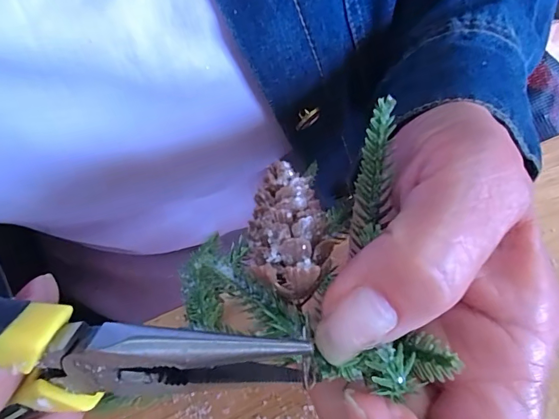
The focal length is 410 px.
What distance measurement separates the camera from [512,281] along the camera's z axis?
97mm

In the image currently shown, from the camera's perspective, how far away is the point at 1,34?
0.485 ft

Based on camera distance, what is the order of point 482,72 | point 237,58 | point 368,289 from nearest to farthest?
point 368,289
point 482,72
point 237,58

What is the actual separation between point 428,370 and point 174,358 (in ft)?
0.199

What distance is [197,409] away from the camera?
0.589 ft

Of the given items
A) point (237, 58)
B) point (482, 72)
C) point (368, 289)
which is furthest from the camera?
point (237, 58)

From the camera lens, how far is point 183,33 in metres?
0.160

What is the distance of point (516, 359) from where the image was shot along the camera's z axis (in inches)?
3.63

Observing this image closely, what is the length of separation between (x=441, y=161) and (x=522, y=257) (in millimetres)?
30

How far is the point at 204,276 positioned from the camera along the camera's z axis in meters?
0.133

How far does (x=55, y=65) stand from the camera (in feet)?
0.515

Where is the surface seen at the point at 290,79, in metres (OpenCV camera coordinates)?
(0.005, -0.056, 0.174)

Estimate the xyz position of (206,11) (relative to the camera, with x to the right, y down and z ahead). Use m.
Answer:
(-0.028, -0.076, 0.156)

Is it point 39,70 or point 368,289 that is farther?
point 39,70

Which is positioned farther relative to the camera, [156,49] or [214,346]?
[156,49]

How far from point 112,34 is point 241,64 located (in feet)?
0.162

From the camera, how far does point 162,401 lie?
182 millimetres

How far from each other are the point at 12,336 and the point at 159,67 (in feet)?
0.360

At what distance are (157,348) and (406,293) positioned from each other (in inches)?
2.38

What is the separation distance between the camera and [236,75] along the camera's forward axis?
0.170 m

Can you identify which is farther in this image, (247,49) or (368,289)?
(247,49)

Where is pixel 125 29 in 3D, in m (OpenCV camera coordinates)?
(-0.058, -0.068, 0.154)
